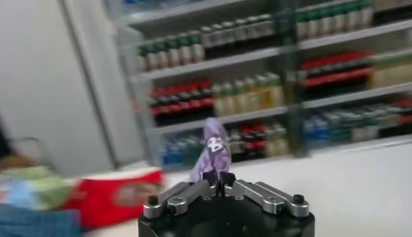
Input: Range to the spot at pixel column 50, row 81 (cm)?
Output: That's 202.8 centimetres.
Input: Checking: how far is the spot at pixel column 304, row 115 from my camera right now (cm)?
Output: It's about 131.7 centimetres away.
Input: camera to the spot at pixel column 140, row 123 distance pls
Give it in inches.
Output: Somewhere near 54.6 inches.
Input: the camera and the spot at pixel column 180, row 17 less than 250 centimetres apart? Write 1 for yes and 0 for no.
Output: 1
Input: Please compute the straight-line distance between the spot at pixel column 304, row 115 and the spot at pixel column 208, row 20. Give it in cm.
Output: They're about 90.6 centimetres apart.
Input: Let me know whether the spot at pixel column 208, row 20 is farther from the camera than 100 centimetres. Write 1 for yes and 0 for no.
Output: 1
